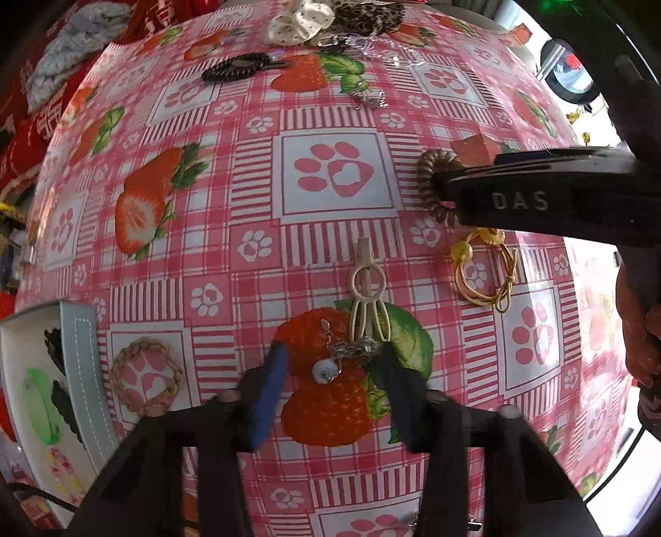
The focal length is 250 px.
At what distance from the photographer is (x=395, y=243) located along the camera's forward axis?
0.140 m

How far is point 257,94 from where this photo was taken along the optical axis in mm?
158

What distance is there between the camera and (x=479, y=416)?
0.210ft

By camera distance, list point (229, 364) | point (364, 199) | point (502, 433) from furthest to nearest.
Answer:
point (364, 199) > point (229, 364) > point (502, 433)

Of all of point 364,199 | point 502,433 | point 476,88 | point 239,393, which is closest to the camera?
point 502,433

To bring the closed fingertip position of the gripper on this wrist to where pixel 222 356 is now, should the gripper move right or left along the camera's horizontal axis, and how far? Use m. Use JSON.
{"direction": "left", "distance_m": 0.059}

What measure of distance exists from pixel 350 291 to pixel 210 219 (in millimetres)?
93

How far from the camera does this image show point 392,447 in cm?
11.8

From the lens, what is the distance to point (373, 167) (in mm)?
149

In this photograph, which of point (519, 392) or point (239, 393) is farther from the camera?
point (519, 392)

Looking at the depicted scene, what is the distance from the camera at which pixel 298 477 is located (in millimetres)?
112

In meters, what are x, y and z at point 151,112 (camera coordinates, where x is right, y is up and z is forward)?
(-0.172, 0.161, 0.154)

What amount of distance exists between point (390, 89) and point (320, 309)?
0.190 metres

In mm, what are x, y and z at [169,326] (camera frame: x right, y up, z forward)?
(-95, -25, 124)

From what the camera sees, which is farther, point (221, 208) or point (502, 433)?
point (221, 208)

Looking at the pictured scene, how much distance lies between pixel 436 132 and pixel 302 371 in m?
0.189

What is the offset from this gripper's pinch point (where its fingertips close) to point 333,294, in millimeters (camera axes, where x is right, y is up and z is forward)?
(0, 28, 2)

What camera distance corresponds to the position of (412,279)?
137 mm

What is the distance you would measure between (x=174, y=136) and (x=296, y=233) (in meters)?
0.139

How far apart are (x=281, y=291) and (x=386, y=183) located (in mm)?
90

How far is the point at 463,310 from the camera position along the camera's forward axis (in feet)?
0.442

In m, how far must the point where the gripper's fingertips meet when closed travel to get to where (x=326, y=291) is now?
0.030

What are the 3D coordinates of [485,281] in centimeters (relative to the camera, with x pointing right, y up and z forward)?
(9.5, 0.1, 13.9)

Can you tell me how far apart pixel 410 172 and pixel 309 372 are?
13.6 centimetres

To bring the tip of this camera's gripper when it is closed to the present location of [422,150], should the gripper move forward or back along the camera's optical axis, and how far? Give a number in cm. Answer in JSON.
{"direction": "forward", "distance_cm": 2.4}

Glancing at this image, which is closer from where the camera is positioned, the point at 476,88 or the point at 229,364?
the point at 229,364

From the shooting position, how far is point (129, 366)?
116 mm
